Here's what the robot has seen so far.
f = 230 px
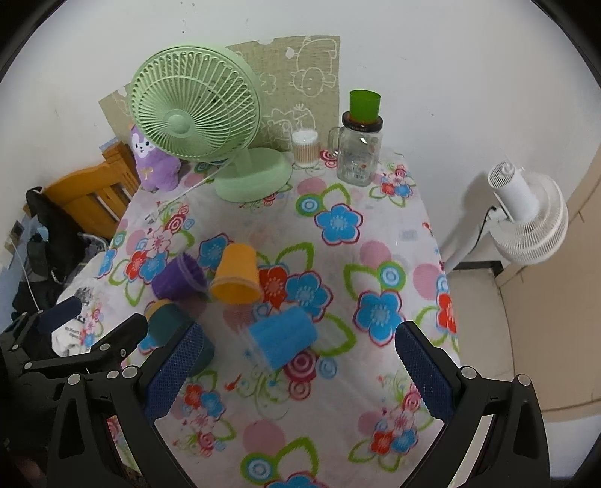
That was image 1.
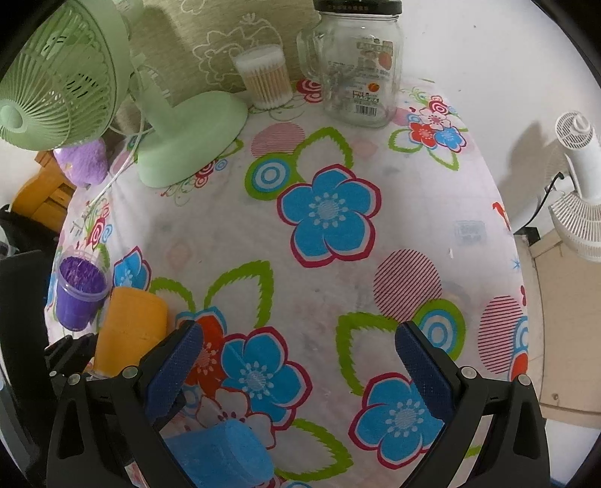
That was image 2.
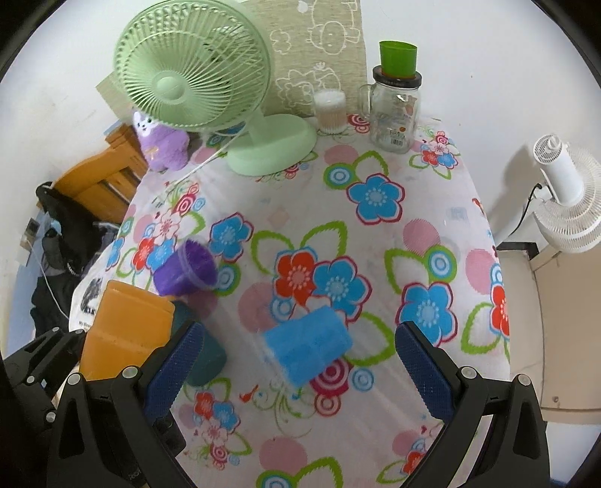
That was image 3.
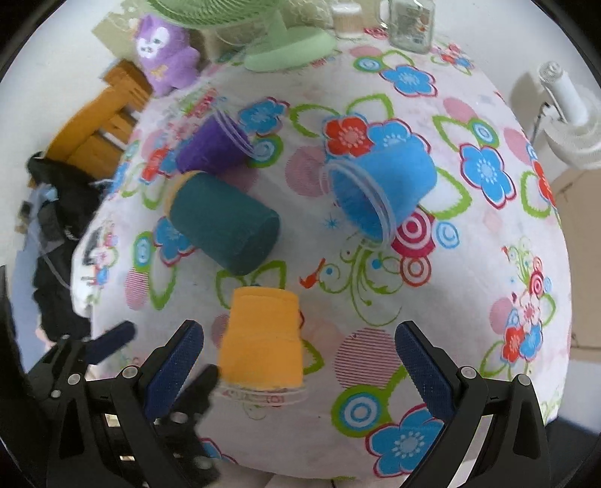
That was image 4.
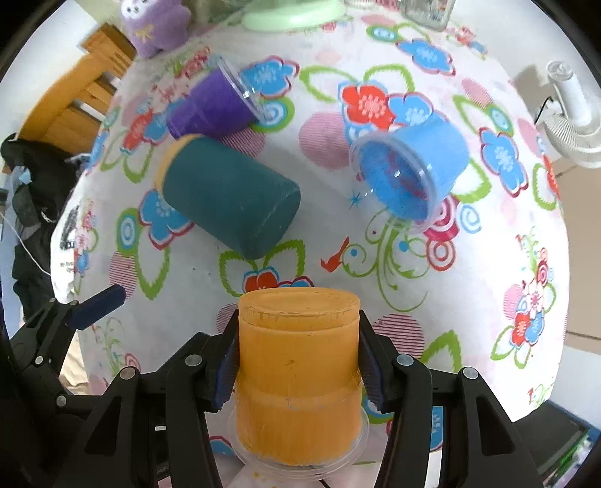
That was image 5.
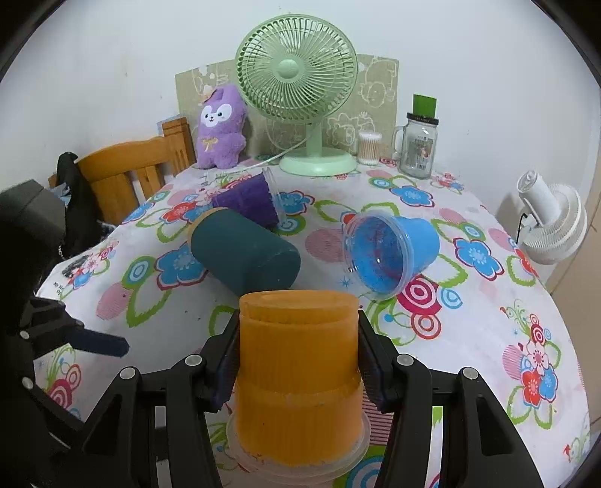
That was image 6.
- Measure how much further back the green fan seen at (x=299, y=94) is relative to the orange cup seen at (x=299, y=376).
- ~24 centimetres
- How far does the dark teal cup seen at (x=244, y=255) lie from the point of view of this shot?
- ~18 centimetres
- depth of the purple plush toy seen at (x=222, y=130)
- ~46 centimetres
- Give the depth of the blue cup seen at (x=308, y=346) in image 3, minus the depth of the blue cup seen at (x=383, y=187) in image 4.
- 6 centimetres
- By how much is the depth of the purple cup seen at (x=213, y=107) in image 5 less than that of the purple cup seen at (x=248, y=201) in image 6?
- 11 centimetres
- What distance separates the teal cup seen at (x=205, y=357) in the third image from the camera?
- ~22 centimetres
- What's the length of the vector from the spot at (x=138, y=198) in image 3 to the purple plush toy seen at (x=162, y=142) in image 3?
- ~15 centimetres
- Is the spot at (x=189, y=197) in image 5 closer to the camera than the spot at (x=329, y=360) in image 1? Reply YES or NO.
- YES
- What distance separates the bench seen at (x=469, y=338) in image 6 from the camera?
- ~16 centimetres
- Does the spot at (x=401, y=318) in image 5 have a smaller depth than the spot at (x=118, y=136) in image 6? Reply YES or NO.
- YES
